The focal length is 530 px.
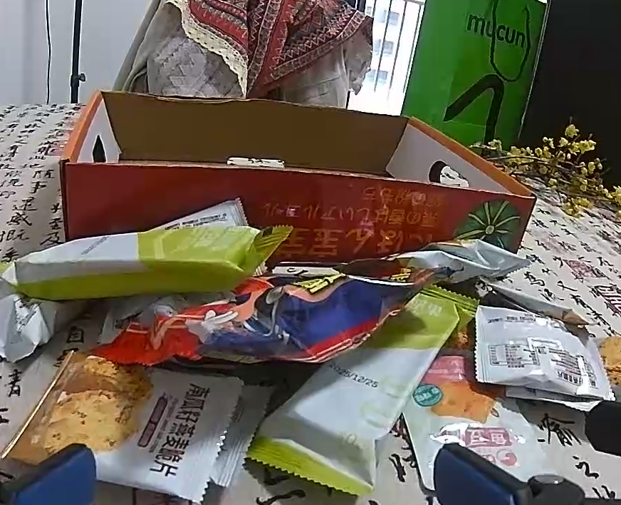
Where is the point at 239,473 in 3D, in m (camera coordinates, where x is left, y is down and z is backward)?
(0.027, 0.086, -0.194)

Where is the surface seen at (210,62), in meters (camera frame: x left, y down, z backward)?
(0.218, -0.436, -1.146)

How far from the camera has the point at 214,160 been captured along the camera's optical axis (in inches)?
20.54

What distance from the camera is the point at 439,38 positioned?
69.7 cm

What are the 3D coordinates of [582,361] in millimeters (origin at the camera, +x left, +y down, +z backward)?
(-156, 57, -271)

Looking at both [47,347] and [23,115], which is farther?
[23,115]

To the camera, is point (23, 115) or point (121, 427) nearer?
point (121, 427)

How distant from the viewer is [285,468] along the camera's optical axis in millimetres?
189

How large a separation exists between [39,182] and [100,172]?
185mm

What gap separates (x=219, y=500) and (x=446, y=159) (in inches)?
15.42

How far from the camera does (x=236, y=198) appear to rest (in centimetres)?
30.7

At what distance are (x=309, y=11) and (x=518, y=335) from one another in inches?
43.56

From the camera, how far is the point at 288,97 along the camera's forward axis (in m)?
1.37

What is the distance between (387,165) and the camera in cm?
57.7

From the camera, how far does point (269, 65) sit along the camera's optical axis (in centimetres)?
118.8

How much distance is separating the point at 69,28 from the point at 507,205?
168.6 centimetres

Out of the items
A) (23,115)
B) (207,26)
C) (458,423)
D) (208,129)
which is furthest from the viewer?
(207,26)

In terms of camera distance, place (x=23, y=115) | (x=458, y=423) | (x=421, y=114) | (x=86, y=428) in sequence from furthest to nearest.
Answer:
1. (x=421, y=114)
2. (x=23, y=115)
3. (x=458, y=423)
4. (x=86, y=428)

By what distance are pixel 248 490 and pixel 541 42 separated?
2.499 ft

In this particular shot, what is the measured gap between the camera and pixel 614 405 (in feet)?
0.53

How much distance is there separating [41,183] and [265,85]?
34.91 inches

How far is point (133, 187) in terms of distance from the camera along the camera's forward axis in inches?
11.33
